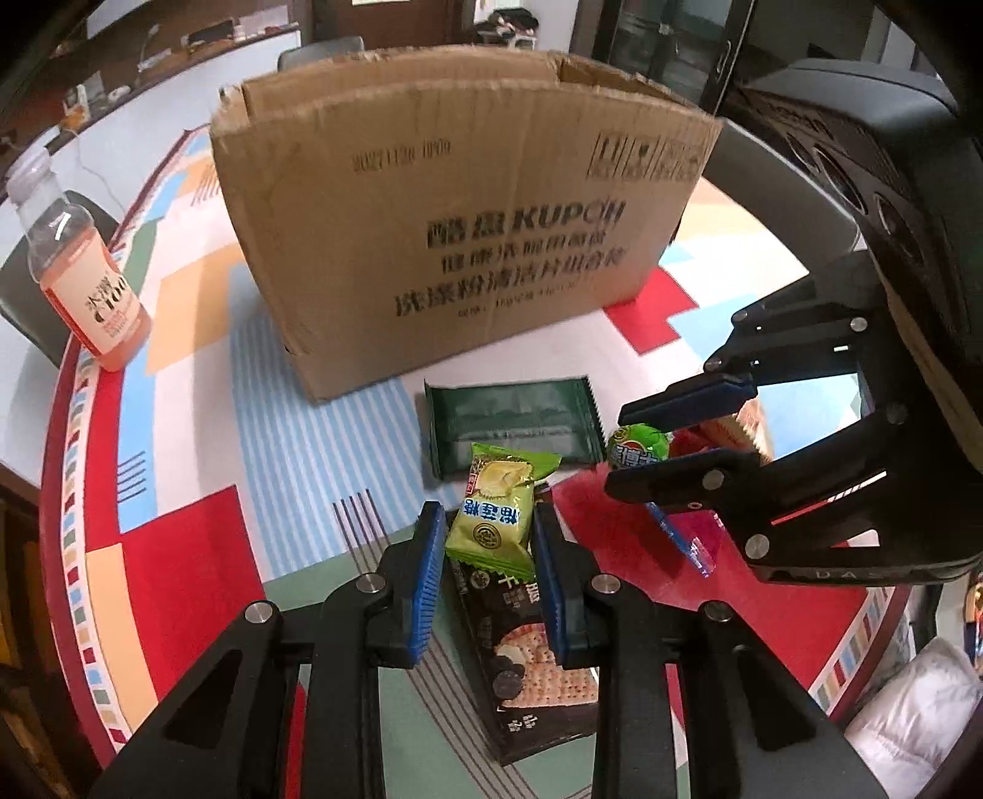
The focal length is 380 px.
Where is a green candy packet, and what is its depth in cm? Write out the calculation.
Position in the image: (489, 531)
Endpoints: (488, 570), (514, 450)
Span in the image = √((514 - 488)² + (570 - 450)²) = 123 px
Physical span ≈ 4.2 cm
Depth = focal length × physical span / span in the image = 380 × 4.2 / 123 = 13.0 cm
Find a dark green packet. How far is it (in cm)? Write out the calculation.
Position in the image: (544, 414)
Endpoints: (430, 432), (599, 419)
Span in the image = √((599 - 430)² + (432 - 419)²) = 169 px
Physical span ≈ 9.0 cm
Depth = focal length × physical span / span in the image = 380 × 9.0 / 169 = 20.2 cm
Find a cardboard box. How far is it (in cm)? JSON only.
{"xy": [421, 206], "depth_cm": 12.0}
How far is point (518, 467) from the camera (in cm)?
12.6
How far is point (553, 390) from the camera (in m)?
0.204
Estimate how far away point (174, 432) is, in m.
0.176
